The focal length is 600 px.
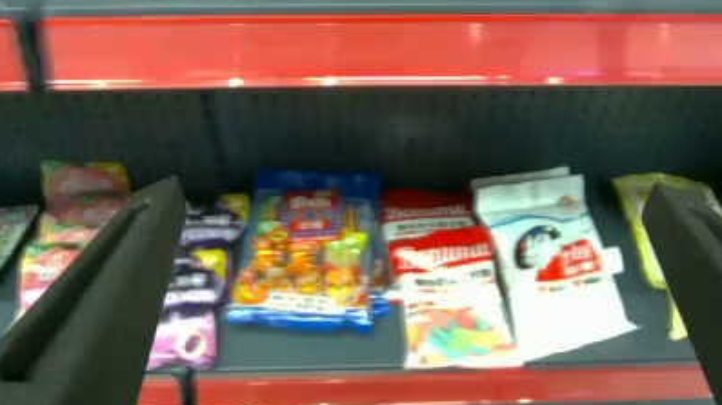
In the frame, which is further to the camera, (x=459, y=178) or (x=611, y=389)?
(x=459, y=178)

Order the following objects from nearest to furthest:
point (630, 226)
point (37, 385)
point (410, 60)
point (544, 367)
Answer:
point (37, 385), point (410, 60), point (544, 367), point (630, 226)

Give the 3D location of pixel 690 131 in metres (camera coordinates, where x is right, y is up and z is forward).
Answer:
(0.430, 0.092, 0.771)

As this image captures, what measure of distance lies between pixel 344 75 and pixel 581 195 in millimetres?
489

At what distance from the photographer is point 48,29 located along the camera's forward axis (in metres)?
0.341

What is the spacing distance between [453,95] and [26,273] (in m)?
0.534

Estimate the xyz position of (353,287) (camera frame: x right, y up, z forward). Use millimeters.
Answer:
(-8, -97, 663)

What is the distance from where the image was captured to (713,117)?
2.481 feet

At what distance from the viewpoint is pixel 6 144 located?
781 mm

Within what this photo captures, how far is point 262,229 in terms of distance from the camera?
0.719 metres

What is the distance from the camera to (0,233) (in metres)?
0.747

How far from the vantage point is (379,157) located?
0.787 m

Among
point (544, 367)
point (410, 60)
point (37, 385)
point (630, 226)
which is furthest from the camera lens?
point (630, 226)

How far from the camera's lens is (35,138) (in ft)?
2.544

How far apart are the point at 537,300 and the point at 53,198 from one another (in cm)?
62.6

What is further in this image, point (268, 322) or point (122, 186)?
point (122, 186)

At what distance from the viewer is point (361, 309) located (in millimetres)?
643

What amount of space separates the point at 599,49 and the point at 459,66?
0.266 feet

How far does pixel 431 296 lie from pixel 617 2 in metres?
0.387

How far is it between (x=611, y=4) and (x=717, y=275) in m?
0.283

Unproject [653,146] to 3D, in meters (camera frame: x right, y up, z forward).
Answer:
(0.389, 0.074, 0.786)

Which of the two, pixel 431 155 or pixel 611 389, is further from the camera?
pixel 431 155

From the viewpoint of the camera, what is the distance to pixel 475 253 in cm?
67.6
